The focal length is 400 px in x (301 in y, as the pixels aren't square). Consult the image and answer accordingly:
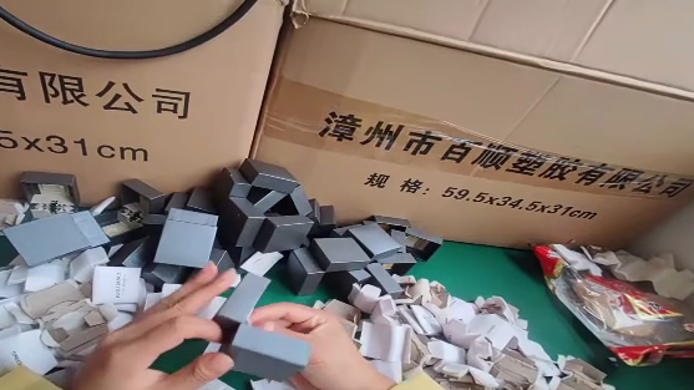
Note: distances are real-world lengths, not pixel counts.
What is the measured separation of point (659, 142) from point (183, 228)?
0.52 meters

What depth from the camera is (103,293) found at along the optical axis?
29.2 cm

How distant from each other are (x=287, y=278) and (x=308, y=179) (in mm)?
155

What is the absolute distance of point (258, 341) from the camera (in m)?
0.23

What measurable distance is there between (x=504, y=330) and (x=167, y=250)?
1.165 feet

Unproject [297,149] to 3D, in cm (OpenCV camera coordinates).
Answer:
(-5.6, -6.6, 44.0)

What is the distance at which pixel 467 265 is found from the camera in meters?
0.57

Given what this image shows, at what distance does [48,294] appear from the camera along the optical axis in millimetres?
282

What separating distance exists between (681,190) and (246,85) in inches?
22.23

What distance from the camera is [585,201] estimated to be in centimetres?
55.5

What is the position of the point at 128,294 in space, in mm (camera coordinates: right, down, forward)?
(-185, 110, 309)

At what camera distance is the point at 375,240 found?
1.448 ft

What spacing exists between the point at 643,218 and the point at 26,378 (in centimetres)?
72.7

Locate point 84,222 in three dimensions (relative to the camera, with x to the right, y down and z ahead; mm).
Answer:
(-238, 33, 336)

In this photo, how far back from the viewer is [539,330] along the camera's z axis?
1.628 ft

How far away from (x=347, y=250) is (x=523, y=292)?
0.28 m

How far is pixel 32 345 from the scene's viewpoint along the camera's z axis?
0.804 feet

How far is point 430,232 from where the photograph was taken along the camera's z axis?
545 millimetres
